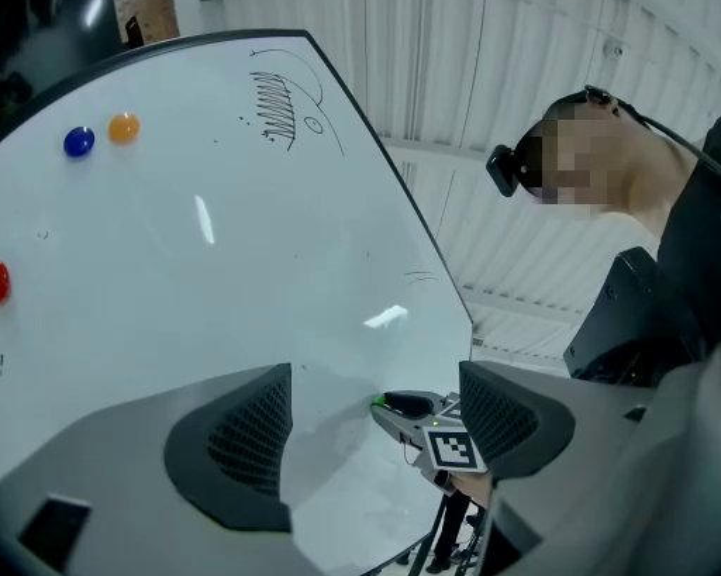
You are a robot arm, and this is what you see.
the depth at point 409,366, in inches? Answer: 17.6
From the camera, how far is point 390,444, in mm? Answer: 375
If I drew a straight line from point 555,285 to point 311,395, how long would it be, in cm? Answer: 293.7
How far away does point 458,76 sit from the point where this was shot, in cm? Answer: 86.1
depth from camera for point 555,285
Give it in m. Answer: 1.967
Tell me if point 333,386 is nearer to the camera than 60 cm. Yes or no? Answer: yes
